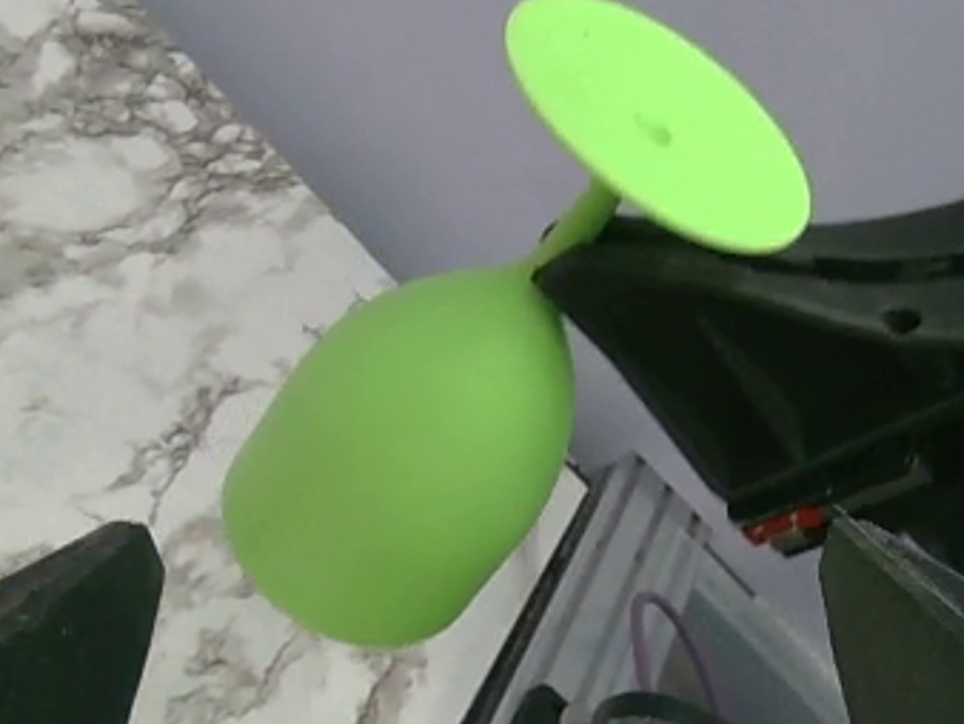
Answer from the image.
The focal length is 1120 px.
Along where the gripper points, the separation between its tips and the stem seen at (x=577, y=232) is 4.4 inches.
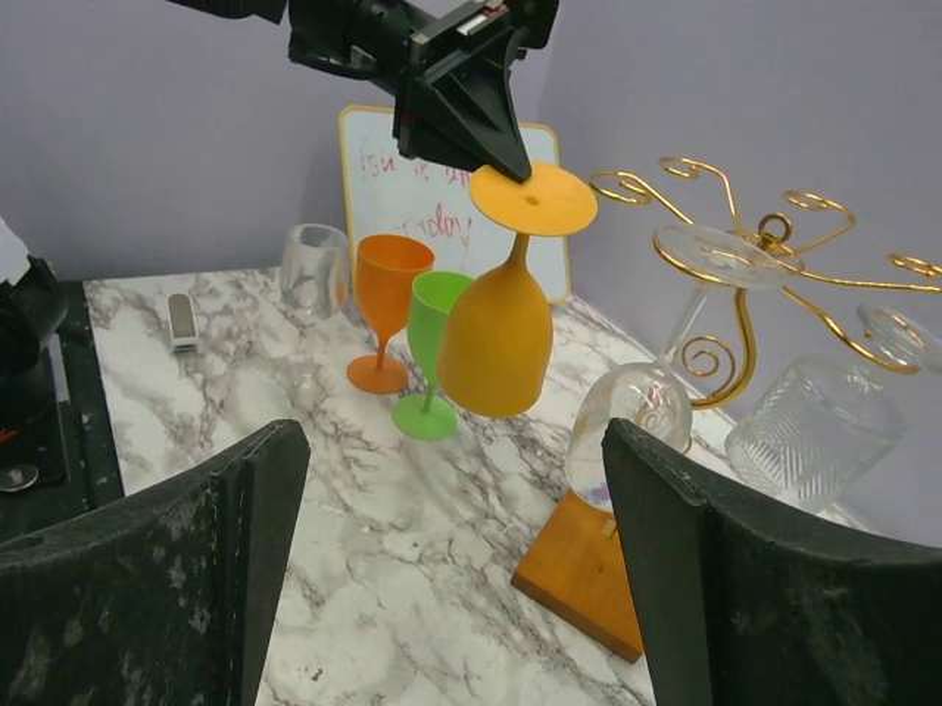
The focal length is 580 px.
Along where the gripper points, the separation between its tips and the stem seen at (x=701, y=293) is 5.7 inches.
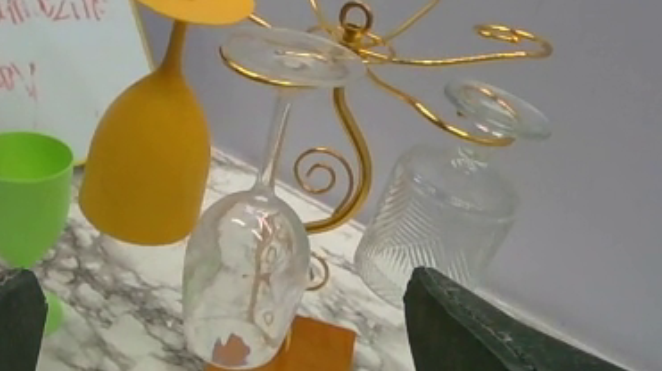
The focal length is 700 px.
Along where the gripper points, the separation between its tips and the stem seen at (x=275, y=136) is 6.4 inches.
